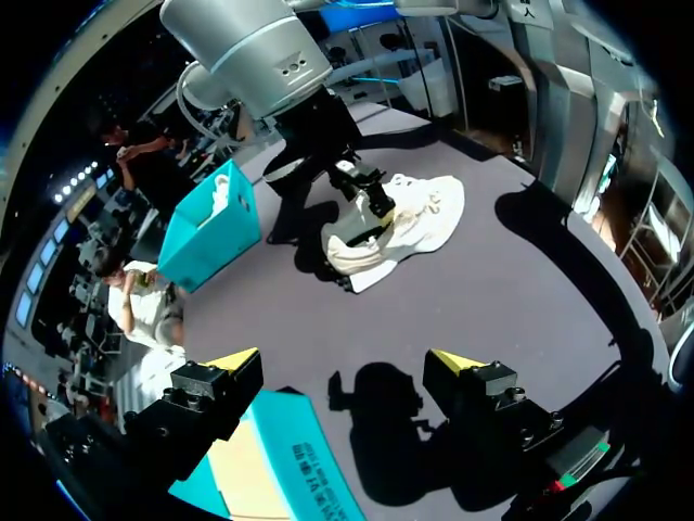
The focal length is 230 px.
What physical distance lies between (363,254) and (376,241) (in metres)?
0.028

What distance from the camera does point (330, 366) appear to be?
1.114 feet

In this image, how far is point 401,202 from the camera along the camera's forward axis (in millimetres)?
326

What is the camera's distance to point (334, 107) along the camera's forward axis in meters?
0.190

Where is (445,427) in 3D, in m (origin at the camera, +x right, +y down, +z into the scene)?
(0.135, 0.217, 0.231)

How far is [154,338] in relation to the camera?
102.3 centimetres

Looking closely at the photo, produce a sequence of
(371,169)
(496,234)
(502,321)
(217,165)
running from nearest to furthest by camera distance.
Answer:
(371,169)
(502,321)
(496,234)
(217,165)

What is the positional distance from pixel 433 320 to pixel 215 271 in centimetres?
57.0

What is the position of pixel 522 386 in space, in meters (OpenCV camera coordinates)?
(0.246, 0.168, 0.213)

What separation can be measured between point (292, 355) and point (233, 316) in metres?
0.194

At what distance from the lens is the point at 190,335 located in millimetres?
498

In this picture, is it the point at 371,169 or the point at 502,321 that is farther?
the point at 502,321

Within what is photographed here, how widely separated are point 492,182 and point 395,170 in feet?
0.797

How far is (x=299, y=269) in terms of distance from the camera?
0.471 meters

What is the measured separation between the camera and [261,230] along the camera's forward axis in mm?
602

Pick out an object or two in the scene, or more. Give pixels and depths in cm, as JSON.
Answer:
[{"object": "sneaker", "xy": [413, 217], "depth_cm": 33.0}]

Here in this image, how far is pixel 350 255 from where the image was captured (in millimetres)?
335

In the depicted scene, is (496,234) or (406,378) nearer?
(406,378)
